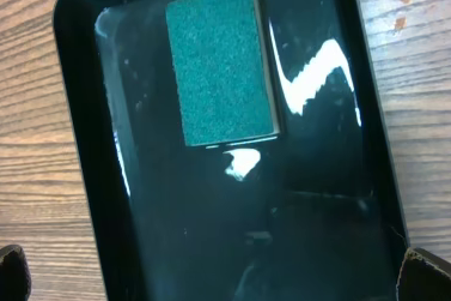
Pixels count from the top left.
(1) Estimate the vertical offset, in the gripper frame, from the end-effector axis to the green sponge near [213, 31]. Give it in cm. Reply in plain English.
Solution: Move 2.5 cm up.
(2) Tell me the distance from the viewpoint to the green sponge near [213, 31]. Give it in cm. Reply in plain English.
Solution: That's 23.4 cm.
